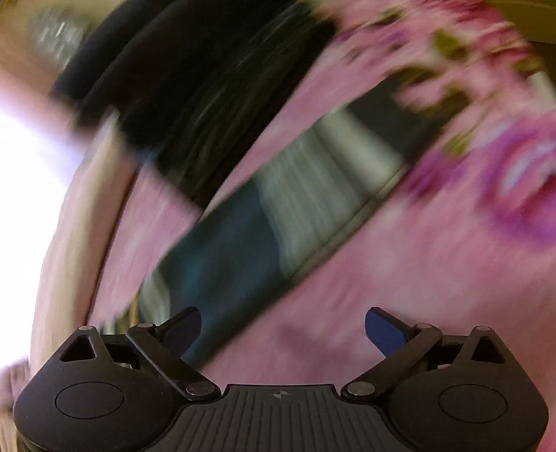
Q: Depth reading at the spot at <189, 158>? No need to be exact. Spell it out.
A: two hundred seventy-eight millimetres
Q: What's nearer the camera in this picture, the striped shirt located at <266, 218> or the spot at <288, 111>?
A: the striped shirt located at <266, 218>
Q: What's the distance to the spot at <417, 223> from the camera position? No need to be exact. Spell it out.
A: one hundred thirty-eight millimetres
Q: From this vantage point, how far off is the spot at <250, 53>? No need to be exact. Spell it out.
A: two hundred fifty-eight millimetres
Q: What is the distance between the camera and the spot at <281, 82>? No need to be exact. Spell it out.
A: two hundred seventy-seven millimetres
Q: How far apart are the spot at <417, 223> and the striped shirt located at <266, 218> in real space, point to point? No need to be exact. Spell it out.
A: one hundred eleven millimetres
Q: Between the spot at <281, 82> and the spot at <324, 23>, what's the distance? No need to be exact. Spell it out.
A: one hundred fourteen millimetres
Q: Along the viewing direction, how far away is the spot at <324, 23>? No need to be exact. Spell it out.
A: two hundred seventy-seven millimetres
